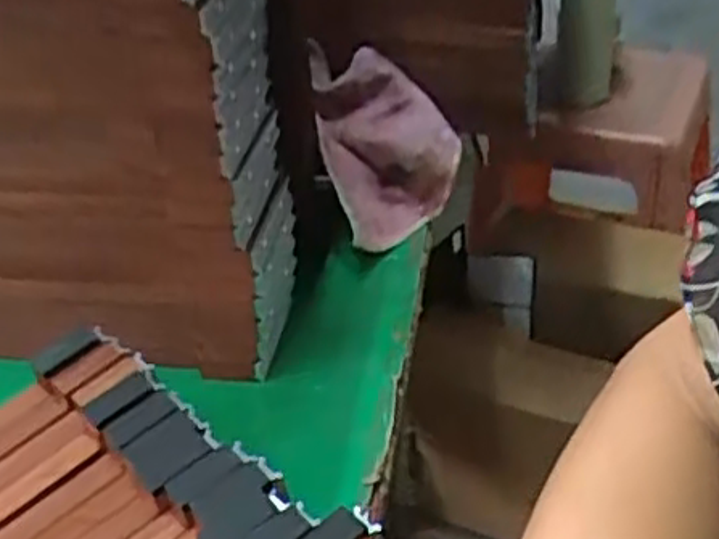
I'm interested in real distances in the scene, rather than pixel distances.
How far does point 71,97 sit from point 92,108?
0.035 ft

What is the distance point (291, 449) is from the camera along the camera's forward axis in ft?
1.68

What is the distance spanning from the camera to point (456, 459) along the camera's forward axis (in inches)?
47.09

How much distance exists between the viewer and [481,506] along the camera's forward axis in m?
1.26

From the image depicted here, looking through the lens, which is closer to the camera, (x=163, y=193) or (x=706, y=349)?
(x=706, y=349)

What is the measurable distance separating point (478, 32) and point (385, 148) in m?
0.10

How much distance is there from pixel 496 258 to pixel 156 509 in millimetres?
788

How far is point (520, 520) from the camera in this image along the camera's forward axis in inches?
50.26

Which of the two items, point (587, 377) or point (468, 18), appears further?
point (587, 377)

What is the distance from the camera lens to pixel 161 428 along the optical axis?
1.360ft

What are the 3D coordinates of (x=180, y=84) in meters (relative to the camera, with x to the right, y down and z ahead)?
(-0.080, -0.083, 0.432)

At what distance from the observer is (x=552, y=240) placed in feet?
3.76

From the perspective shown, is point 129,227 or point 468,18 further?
point 468,18

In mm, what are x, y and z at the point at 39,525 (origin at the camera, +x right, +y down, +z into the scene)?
(-135, 108, 403)

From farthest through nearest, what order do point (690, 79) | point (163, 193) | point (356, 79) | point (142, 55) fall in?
point (690, 79) → point (356, 79) → point (163, 193) → point (142, 55)

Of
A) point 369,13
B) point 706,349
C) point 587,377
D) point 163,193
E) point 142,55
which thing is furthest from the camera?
point 587,377

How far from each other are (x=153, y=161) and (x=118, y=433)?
5.46 inches

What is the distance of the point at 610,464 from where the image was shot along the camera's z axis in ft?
1.20

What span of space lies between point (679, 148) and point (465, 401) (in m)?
0.40

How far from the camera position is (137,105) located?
44.8cm

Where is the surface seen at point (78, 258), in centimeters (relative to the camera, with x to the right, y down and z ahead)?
(-15.5, -0.6, 53.0)

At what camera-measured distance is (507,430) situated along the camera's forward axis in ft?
3.98

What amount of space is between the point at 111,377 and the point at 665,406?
0.24 meters
